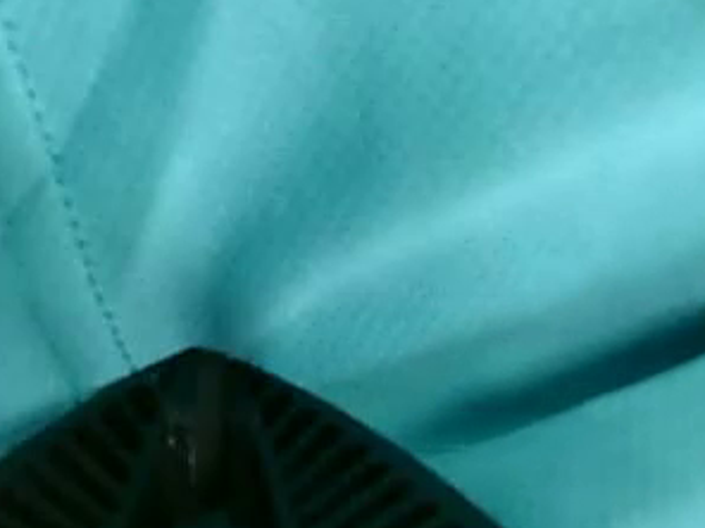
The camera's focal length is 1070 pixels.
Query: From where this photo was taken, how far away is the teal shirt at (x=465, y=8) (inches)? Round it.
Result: 4 inches
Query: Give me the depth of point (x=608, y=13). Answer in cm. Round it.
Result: 11 centimetres
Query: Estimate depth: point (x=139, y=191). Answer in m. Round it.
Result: 0.11 metres
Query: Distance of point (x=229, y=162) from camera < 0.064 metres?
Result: nope
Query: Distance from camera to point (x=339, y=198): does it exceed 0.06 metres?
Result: yep
